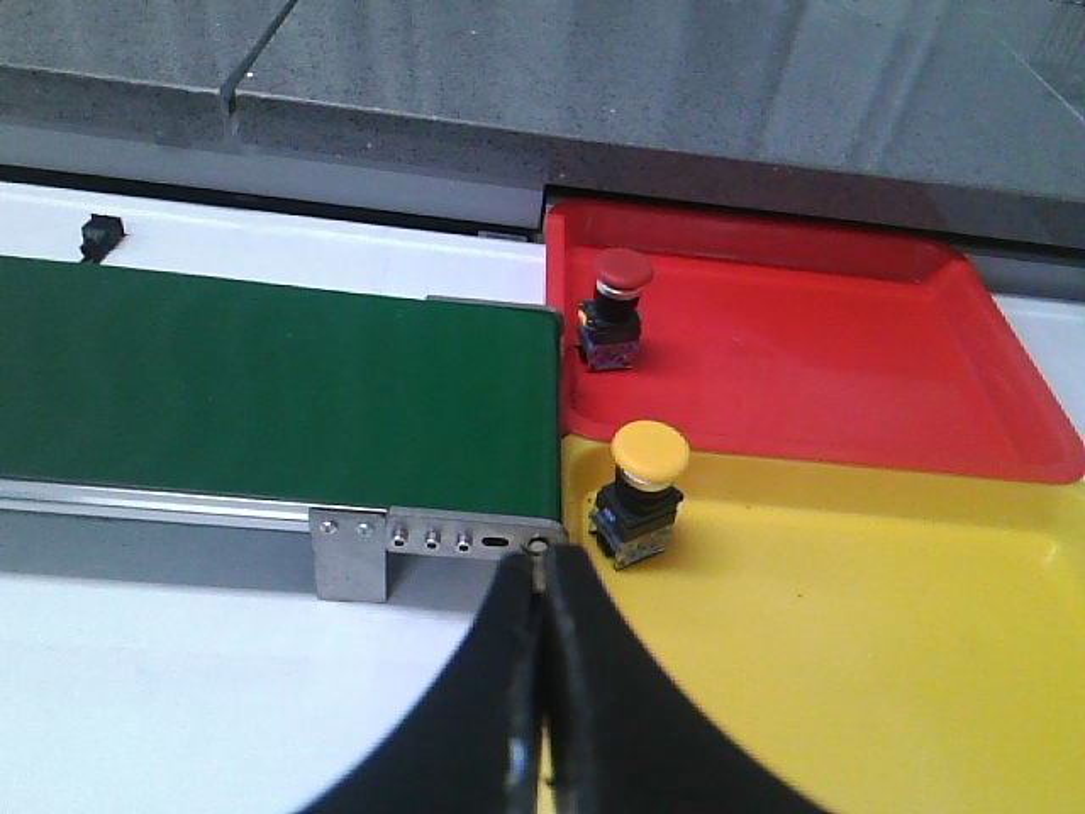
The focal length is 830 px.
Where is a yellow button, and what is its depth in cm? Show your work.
Pixel: (650, 450)
Edges: (625, 426), (677, 477)
Apparent size = sqrt((677 - 625)**2 + (477 - 426)**2) = 73 px
Actual size ~ 3.7 cm
Distance = focal length * actual size / apparent size = 830 * 3.7 / 73 = 42.1 cm
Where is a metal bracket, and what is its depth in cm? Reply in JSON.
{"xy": [351, 538], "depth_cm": 37.2}
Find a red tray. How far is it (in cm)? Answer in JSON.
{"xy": [801, 340], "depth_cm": 59.3}
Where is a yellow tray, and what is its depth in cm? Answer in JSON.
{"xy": [875, 626], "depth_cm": 42.7}
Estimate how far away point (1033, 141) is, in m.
0.665
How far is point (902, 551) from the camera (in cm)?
46.4
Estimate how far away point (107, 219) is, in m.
0.591
